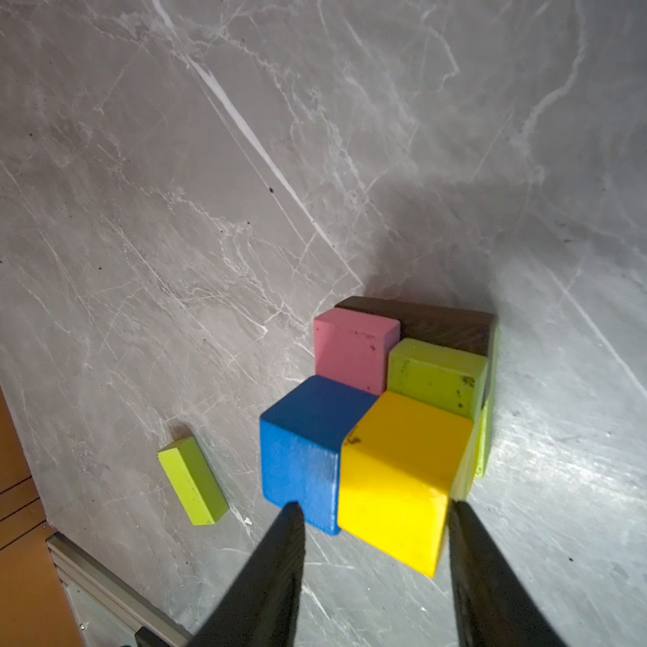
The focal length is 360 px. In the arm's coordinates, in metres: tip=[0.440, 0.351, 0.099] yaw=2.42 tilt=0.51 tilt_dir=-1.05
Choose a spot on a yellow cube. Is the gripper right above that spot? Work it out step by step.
Yellow cube: at (396, 475)
Where the gripper would land: (376, 514)
Offset right in the picture: about 0.005 m
Offset up in the picture: about 0.014 m
Picture right, in the arm's axes = (cos(yaw), sin(yaw)) = (cos(2.42), sin(2.42)) = (-0.751, 0.661)
Picture up, in the arm's axes = (-sin(yaw), cos(yaw)) = (-0.661, -0.751)
Move = offset right * picture right + offset up * picture up = 0.005 * (-0.751, 0.661) + 0.014 * (-0.661, -0.751) = (-0.013, -0.007) m
Goal = tip + move = (0.440, 0.351) + (-0.013, -0.007) = (0.427, 0.344) m
Length of the move = sqrt((-0.013)^2 + (-0.007)^2) = 0.015 m
Lined up (within 0.02 m)? 0.015 < 0.02, so yes
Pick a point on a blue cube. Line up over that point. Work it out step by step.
Blue cube: at (306, 448)
Where the gripper would land: (376, 514)
Offset right in the picture: about -0.023 m
Offset up in the picture: about 0.011 m
Picture right, in the arm's axes = (cos(yaw), sin(yaw)) = (cos(2.42), sin(2.42)) = (-0.751, 0.661)
Picture up, in the arm's axes = (-sin(yaw), cos(yaw)) = (-0.661, -0.751)
Move = offset right * picture right + offset up * picture up = -0.023 * (-0.751, 0.661) + 0.011 * (-0.661, -0.751) = (0.010, -0.023) m
Goal = tip + move = (0.440, 0.351) + (0.010, -0.023) = (0.450, 0.328) m
Length of the move = sqrt(0.010^2 + (-0.023)^2) = 0.025 m
Already lined up (within 0.02 m)? 0.025 >= 0.02, so no
